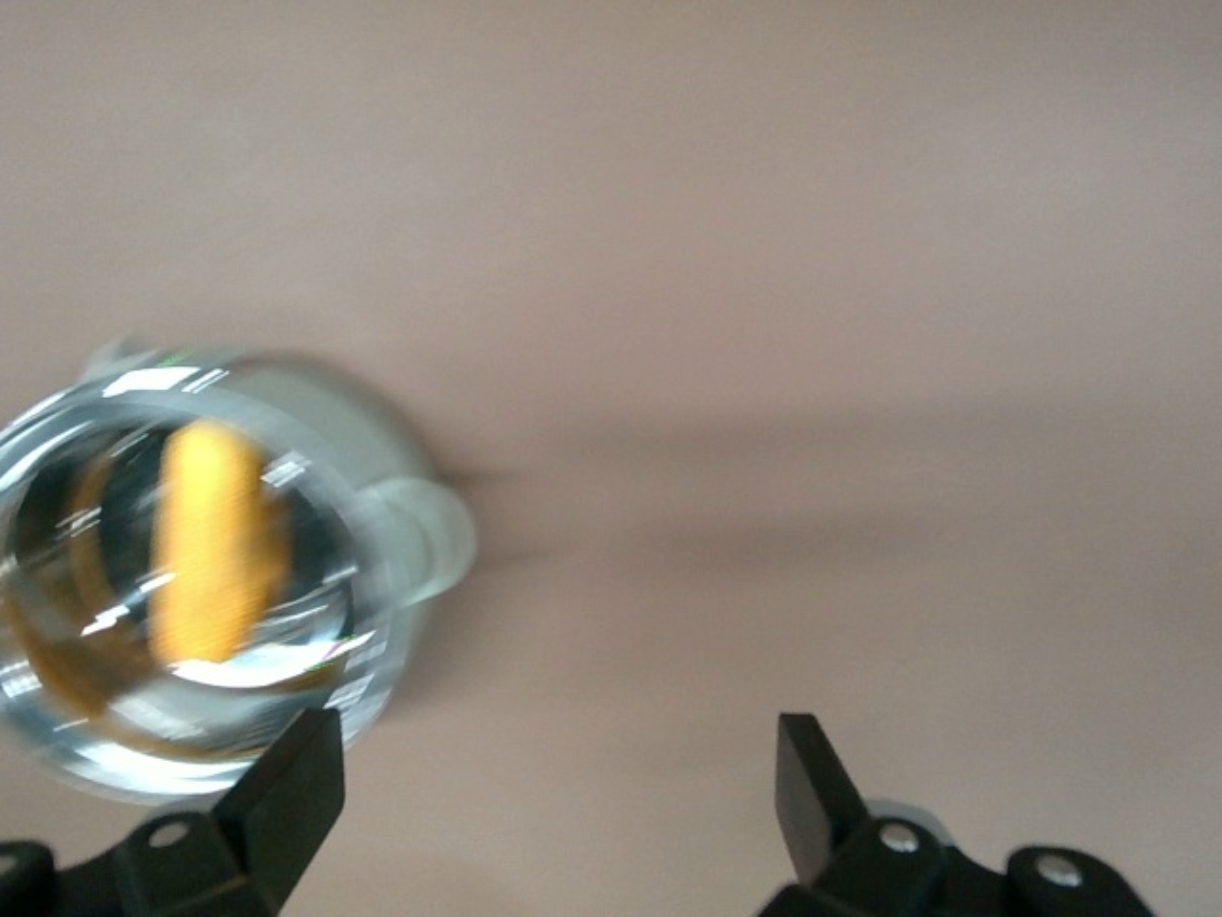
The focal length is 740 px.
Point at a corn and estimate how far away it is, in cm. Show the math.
Position in the image: (220, 545)
Edges: (153, 541), (286, 548)
Apparent size = sqrt((286 - 153)**2 + (548 - 541)**2) = 133 px
Real size ~ 8.2 cm
Depth = focal length * real size / apparent size = 740 * 8.2 / 133 = 45.6 cm
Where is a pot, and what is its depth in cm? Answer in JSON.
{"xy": [373, 488], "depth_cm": 42.8}
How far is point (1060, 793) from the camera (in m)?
0.621
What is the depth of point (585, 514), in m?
0.532
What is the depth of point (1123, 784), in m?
0.623
